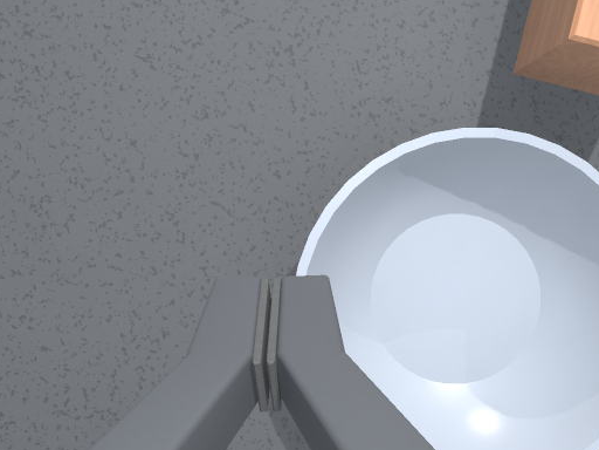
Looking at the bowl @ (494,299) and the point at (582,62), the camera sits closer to the point at (582,62).
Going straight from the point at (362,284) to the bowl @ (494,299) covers 47 millimetres.
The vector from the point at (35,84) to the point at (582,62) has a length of 180 millimetres.
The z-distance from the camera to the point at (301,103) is 209 millimetres.
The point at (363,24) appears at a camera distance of 207 millimetres.
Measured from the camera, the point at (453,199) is 202 millimetres away.
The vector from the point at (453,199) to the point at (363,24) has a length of 69 millimetres.
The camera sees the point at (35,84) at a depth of 210 millimetres.
